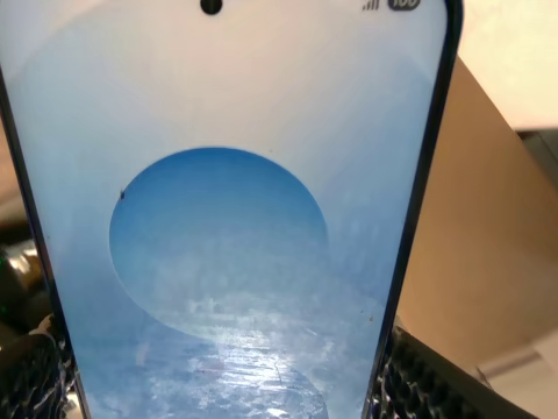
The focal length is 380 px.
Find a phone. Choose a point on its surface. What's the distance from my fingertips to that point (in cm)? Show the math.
Where the fingertips would meet: pixel (223, 344), depth ≈ 9.5 cm
Phone: pixel (222, 122), depth ≈ 7.0 cm
Ahead = object depth - fingertip depth = 7.0 - 9.5 = -2.5 cm
Right of the fingertips ≈ 0.0 cm
Down from the fingertips ≈ -5.0 cm
Distance = √(ahead² + right² + down²) = √((-2.5)² + 0.0² + (-5.0)²) = 5.6 cm
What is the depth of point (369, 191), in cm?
7.4
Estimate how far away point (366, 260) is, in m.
0.08
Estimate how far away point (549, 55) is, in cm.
53.6
